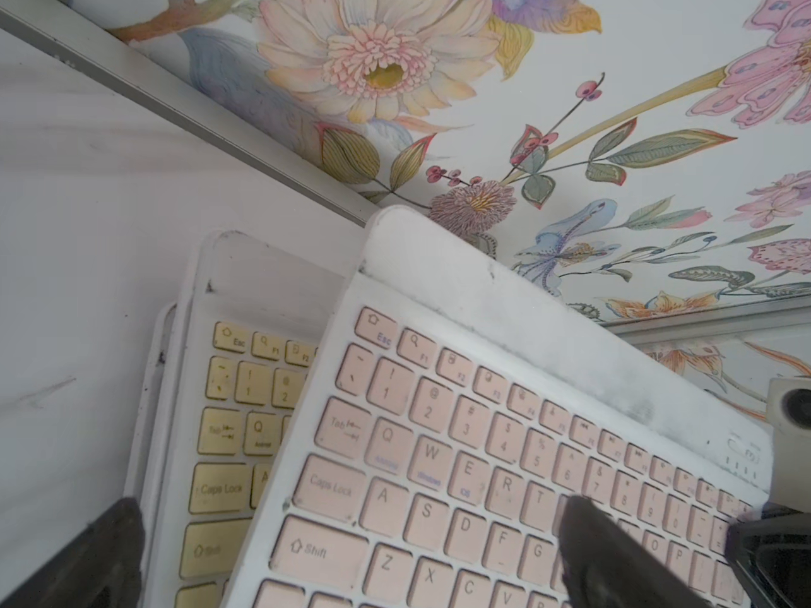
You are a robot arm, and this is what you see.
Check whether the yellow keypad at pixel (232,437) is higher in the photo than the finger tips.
Yes.
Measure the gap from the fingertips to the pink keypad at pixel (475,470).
The gap from the gripper tips to the pink keypad at pixel (475,470) is around 6.1 centimeters.
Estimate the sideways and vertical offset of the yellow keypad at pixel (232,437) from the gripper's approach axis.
In the gripper's frame, pointing the fingers straight at the yellow keypad at pixel (232,437) calls for a shift of 4.4 centimeters left and 2.7 centimeters down.
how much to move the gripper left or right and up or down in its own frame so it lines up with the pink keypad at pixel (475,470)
To center the pink keypad at pixel (475,470) on the tool axis, the gripper moves 4.0 centimeters right and 2.8 centimeters down.
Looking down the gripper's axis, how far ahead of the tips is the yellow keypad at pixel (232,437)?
The remaining forward travel before the fingers are even with the yellow keypad at pixel (232,437) is 5.0 centimeters.
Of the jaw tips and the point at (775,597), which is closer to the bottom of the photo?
The point at (775,597) is nearer the bottom of the photo than the jaw tips.
